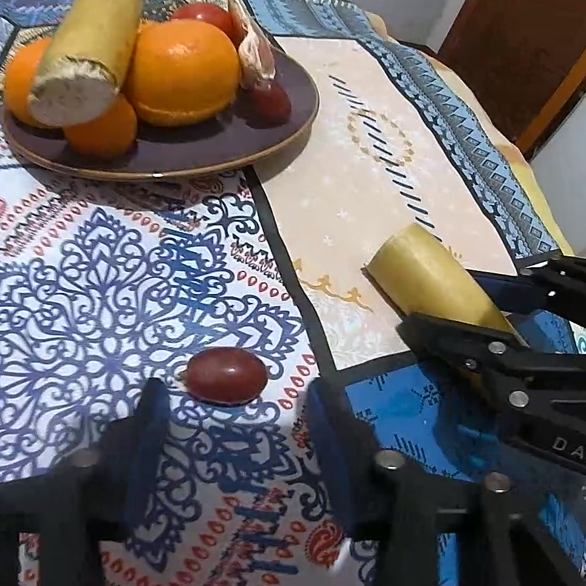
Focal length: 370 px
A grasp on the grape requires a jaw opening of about 0.020 m.
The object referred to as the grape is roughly 0.030 m long.
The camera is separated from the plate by 0.186 m.
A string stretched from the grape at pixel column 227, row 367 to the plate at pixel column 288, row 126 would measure 0.133 m.
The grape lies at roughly 0.123 m from the camera.
